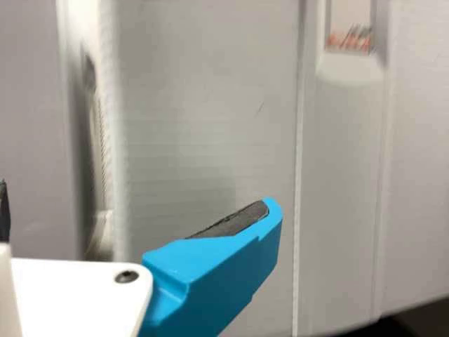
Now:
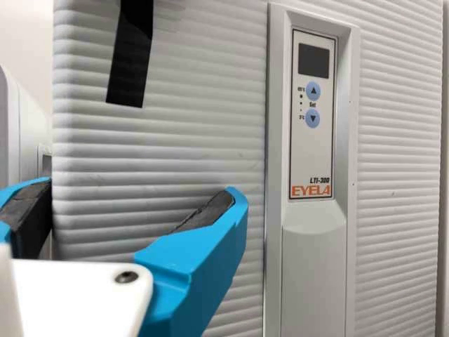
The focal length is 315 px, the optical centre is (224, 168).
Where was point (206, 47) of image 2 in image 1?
out of view
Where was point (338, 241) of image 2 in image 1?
[375, 98]
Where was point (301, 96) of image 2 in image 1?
out of view
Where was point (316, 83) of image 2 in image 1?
out of view
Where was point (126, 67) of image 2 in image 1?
out of view
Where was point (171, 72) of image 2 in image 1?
out of view
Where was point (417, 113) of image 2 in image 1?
out of view
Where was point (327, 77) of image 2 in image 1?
out of view
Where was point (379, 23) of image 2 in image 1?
out of view
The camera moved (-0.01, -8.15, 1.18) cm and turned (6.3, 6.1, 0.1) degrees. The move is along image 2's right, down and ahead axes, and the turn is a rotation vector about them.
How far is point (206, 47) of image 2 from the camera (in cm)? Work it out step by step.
Match in image 1: out of view, so can't triangulate
Depth by eye ≈ 19.9 cm
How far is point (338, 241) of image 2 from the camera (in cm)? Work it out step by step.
Match in image 1: (375, 98)
Lens distortion: small
Corrected for the turn = (375, 98) rotated by (-6.3, -6.1, -0.1) degrees = (333, 136)
Parallax in y = 136 − 241 = -105 px
Pixels from centre = 136 − 168 = -32 px
Depth = (focal length × move down − pixels from centre × move ahead) / parallax = (315 × (-8.15) − (-32) × 1.18) / (-105) = (-2567.25 − (-37.76)) / (-105) = -2529.49 / (-105) = 24.1 cm
